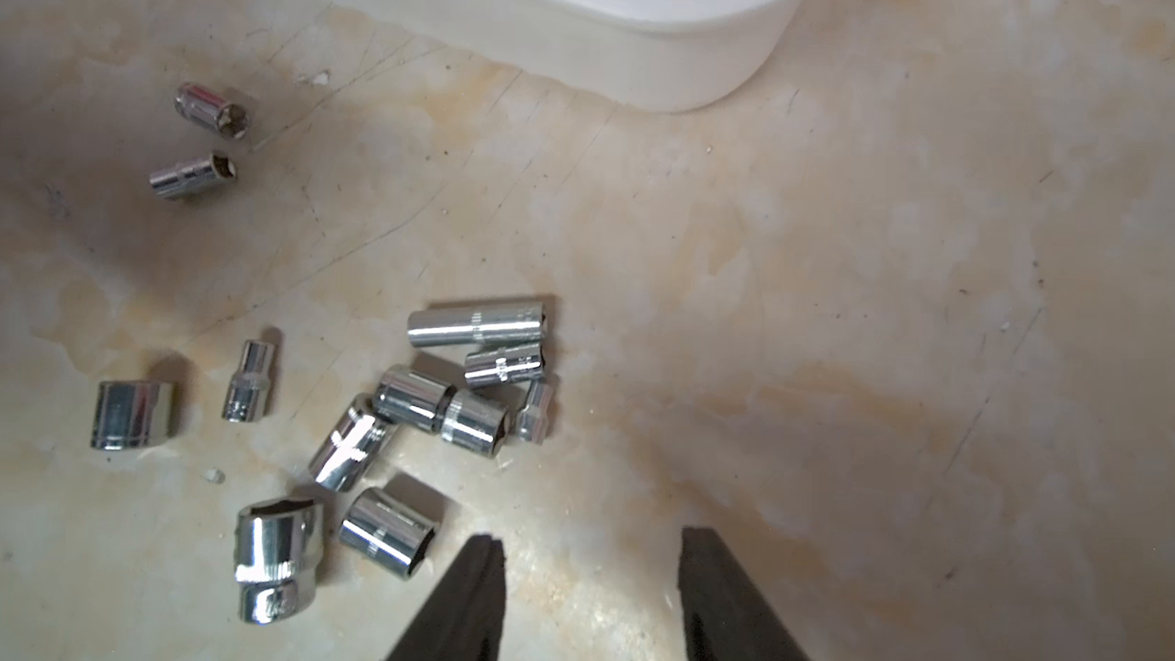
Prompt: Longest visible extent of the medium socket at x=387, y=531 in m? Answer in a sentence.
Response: The estimated length of the medium socket at x=387, y=531 is 0.028 meters.

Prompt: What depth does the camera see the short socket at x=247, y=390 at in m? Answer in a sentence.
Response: The scene depth at the short socket at x=247, y=390 is 0.164 meters.

